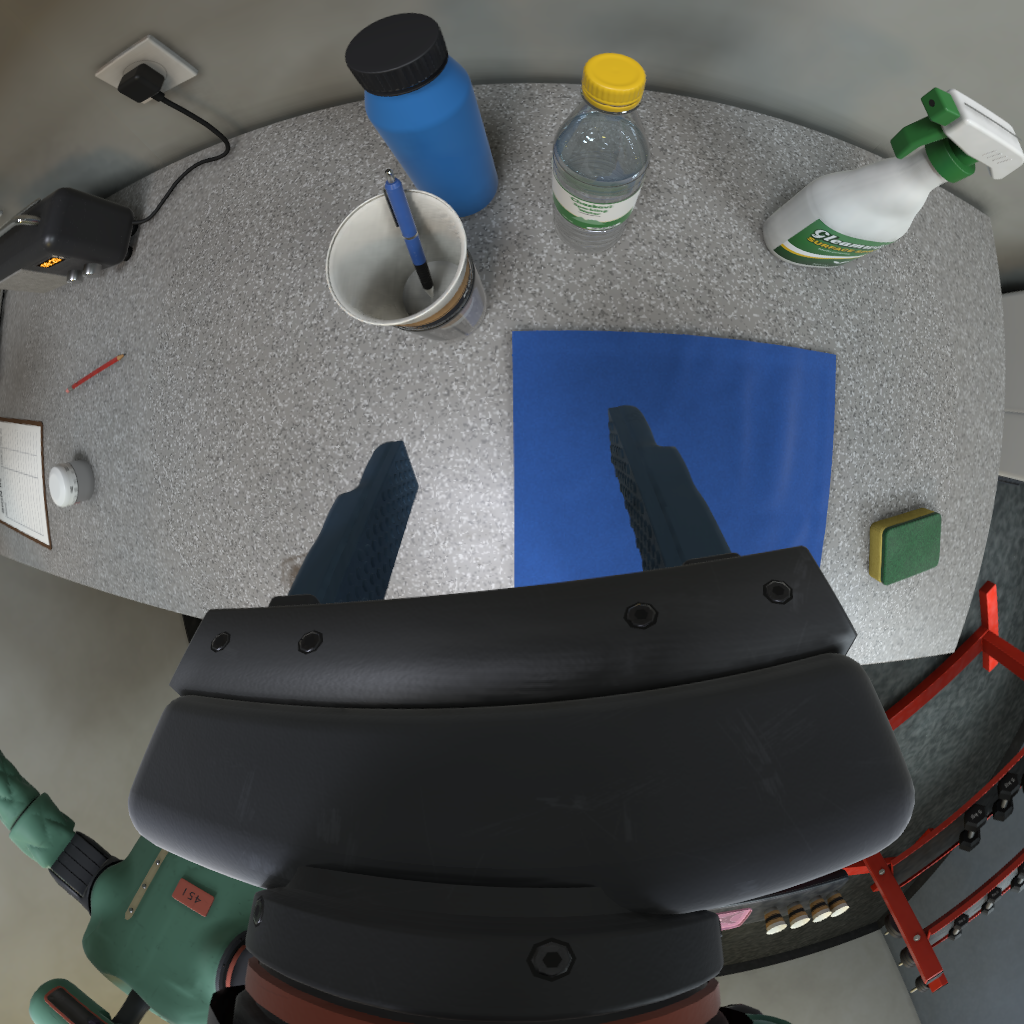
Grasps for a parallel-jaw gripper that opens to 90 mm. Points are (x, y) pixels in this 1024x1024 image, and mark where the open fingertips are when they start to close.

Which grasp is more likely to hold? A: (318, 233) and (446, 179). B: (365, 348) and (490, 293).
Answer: A

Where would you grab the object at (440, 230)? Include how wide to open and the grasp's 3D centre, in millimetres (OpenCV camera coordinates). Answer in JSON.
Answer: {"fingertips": [[318, 252], [447, 190]], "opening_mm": 90, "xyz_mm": [-81, -179, 232]}

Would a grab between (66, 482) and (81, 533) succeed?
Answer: No

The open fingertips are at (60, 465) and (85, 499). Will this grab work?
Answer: Yes

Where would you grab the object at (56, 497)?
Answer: [[68, 454], [77, 510]]

